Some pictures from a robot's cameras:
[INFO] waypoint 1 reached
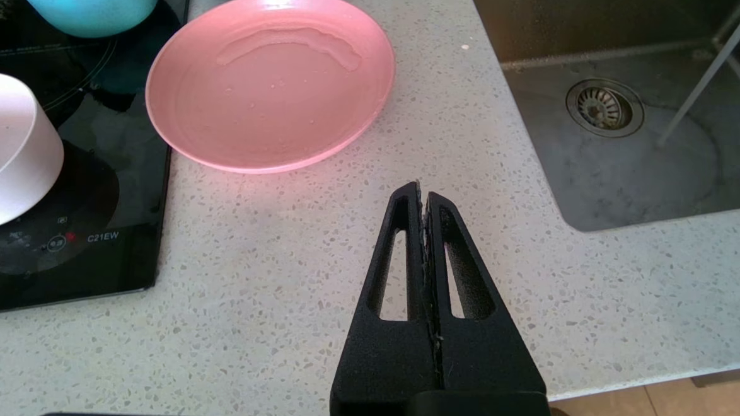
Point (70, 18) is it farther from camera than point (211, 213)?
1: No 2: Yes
2
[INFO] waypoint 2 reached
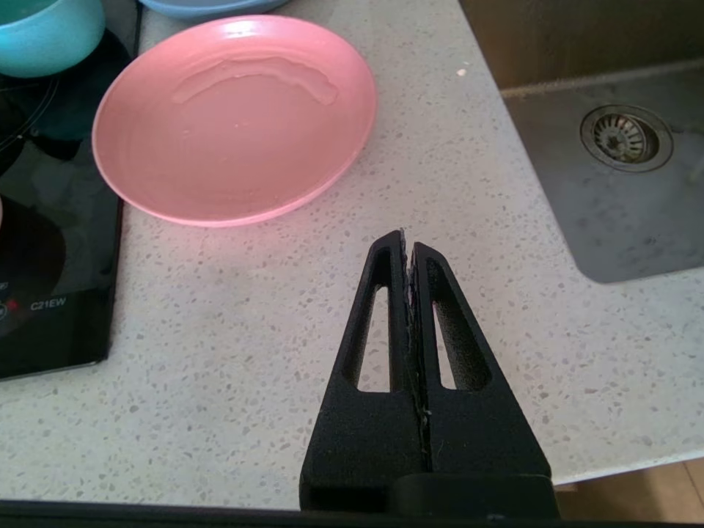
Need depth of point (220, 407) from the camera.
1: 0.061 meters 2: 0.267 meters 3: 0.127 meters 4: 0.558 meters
2
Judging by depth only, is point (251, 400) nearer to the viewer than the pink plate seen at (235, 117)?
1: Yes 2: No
1
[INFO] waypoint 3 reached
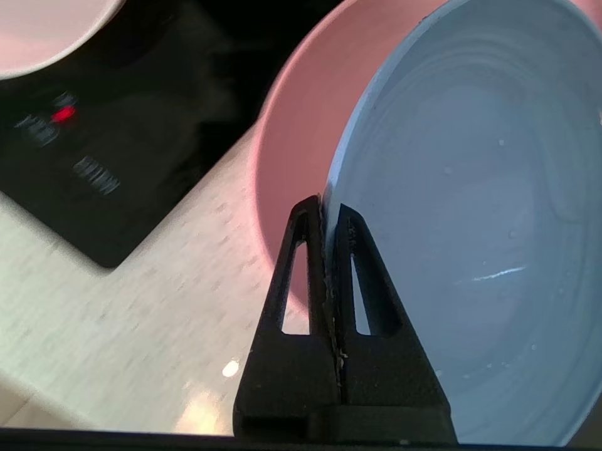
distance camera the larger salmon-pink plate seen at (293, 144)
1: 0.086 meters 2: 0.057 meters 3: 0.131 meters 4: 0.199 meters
4
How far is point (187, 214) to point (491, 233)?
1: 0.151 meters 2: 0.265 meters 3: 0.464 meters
1
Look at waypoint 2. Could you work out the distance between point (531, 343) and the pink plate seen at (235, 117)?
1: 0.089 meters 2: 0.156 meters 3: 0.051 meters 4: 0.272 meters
4
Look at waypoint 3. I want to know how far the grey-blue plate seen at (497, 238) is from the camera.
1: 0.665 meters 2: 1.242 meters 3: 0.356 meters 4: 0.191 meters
4
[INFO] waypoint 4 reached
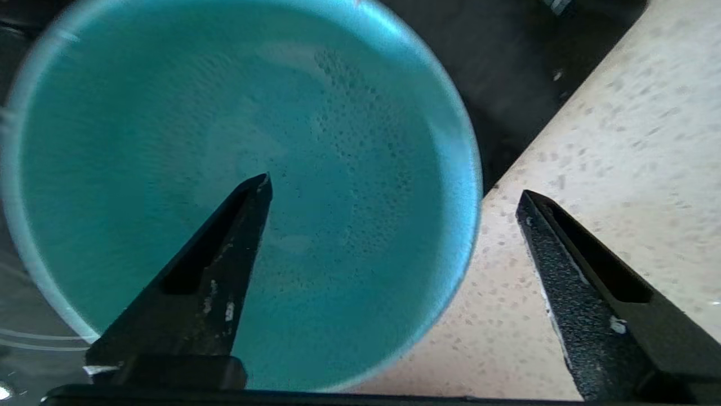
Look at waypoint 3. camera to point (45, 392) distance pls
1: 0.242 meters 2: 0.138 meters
1
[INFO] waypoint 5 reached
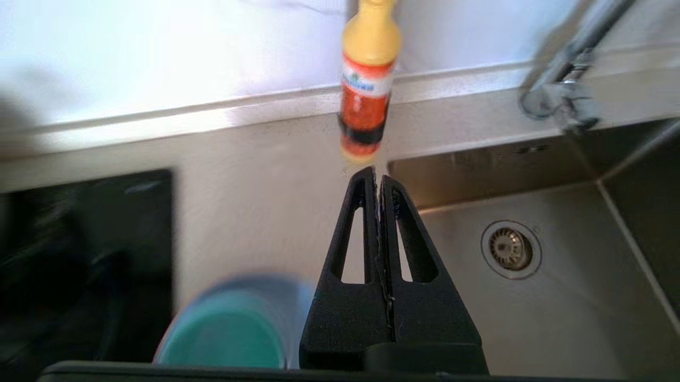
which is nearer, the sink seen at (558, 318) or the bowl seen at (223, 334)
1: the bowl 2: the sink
1
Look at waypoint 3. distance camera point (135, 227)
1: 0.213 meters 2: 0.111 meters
1
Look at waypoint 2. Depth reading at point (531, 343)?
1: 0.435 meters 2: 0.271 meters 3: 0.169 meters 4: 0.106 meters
2
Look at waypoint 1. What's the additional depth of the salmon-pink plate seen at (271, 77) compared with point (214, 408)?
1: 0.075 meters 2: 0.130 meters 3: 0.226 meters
2
